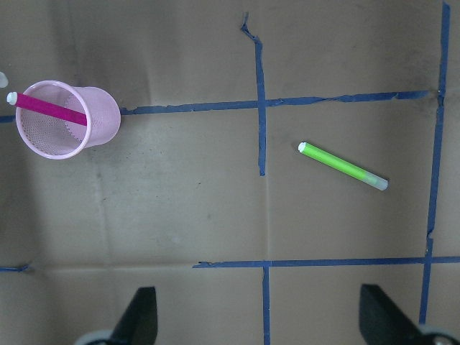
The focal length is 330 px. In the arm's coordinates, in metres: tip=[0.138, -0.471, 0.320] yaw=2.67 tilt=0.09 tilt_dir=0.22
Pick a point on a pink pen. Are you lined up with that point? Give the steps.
Pink pen: at (23, 100)
Going straight down, the gripper lands at: (256, 178)
Offset right in the picture ≈ -0.256 m
Offset up in the picture ≈ 0.108 m
Picture right, in the arm's axes = (cos(yaw), sin(yaw)) = (cos(2.67), sin(2.67)) = (-0.891, 0.454)
Picture up, in the arm's axes = (-sin(yaw), cos(yaw)) = (-0.454, -0.891)
Move = offset right × picture right + offset up × picture up = -0.256 × (-0.891, 0.454) + 0.108 × (-0.454, -0.891) = (0.179, -0.212) m
New position = tip + move = (0.138, -0.471) + (0.179, -0.212) = (0.317, -0.683) m
Length of the move = √(0.179² + (-0.212)²) = 0.277 m
Lined up (within 0.02 m)? 0.277 ≥ 0.02, so no
